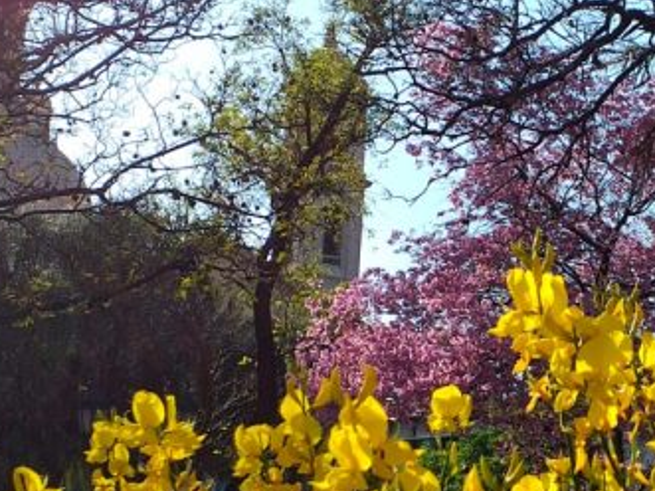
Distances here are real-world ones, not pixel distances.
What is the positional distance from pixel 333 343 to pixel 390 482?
18684 millimetres

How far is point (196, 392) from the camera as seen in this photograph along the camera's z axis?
19146mm

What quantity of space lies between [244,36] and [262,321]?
265cm

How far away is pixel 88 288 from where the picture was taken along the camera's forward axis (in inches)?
544

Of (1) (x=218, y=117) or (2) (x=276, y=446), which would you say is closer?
(2) (x=276, y=446)

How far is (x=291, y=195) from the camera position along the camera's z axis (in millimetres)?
13770

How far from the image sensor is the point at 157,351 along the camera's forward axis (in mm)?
23642

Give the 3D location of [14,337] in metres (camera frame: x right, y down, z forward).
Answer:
(-4.89, 1.45, 23.16)

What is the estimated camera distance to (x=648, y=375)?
9.05 ft

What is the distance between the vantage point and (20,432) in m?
24.2

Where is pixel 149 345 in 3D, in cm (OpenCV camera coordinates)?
(-284, 160, 2345)

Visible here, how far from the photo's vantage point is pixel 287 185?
1367 cm

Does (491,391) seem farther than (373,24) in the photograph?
Yes

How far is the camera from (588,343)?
1.58 meters

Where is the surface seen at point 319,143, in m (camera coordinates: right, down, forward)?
(-0.07, -0.97, 13.93)

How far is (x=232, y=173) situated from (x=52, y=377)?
1094 centimetres

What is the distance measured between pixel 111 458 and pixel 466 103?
214 inches

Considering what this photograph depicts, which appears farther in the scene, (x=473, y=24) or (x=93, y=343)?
(x=93, y=343)

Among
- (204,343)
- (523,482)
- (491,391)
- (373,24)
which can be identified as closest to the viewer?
(523,482)

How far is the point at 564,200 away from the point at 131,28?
19.1ft

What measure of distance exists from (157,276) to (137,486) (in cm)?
1092

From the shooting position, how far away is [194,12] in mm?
12670

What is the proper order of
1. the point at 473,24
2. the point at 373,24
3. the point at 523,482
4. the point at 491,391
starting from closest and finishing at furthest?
the point at 523,482 < the point at 473,24 < the point at 373,24 < the point at 491,391
